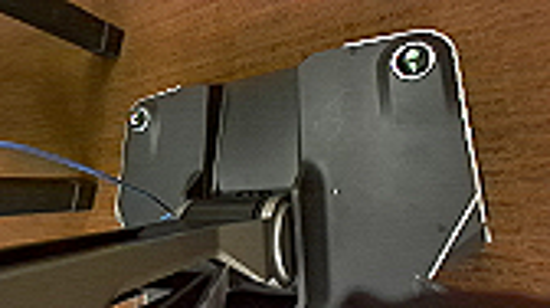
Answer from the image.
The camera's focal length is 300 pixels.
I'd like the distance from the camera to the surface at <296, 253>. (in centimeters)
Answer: approx. 39.2 cm
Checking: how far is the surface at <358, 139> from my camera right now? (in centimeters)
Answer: approx. 43.4 cm
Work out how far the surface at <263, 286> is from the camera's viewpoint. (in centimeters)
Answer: approx. 39.5 cm
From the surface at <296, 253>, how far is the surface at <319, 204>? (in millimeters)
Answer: approx. 80 mm
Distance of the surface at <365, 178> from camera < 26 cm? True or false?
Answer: false
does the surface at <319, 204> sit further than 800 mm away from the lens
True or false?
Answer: false
